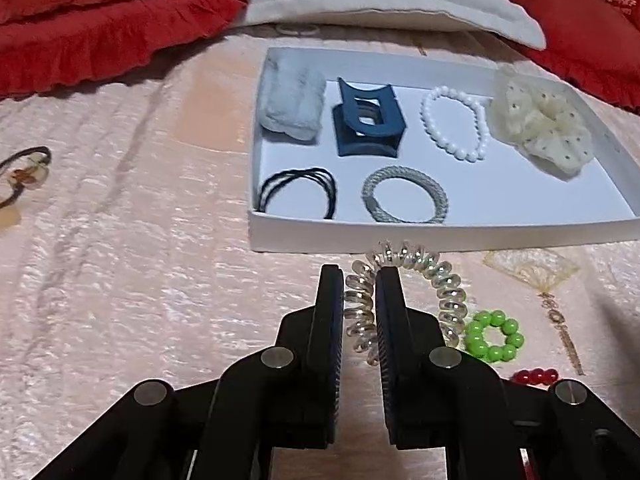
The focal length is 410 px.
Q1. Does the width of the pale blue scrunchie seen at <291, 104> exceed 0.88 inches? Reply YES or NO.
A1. YES.

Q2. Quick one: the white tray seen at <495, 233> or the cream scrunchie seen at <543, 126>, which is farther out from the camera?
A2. Farther: the cream scrunchie

